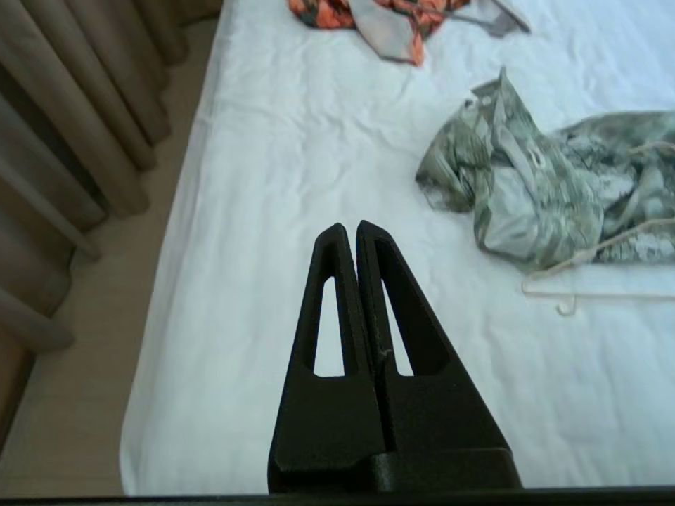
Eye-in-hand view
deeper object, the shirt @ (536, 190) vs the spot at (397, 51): The spot at (397, 51)
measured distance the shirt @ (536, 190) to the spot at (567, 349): 225 mm
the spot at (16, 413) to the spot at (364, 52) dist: 1393 mm
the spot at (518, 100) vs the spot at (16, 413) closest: The spot at (518, 100)
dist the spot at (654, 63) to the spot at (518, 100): 282 mm
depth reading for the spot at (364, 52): 930 mm
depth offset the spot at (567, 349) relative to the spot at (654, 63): -240 mm
